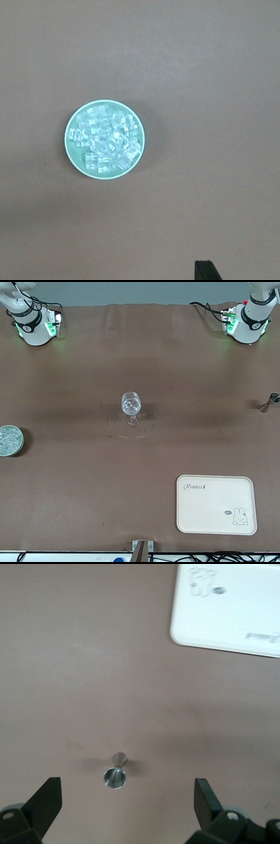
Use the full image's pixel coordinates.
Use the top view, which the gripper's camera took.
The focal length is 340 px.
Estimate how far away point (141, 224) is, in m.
0.65
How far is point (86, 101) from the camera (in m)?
0.61
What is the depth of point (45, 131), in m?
0.62
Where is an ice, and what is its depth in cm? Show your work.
Location: (106, 137)
Endpoints: (99, 106), (110, 171)
Size in the image = sqrt((110 - 99)^2 + (171 - 106)^2) = 66 px
True size ≈ 11.4 cm
Distance from the camera = focal length * true size / size in the image = 340 * 11.4 / 66 = 58.7 cm
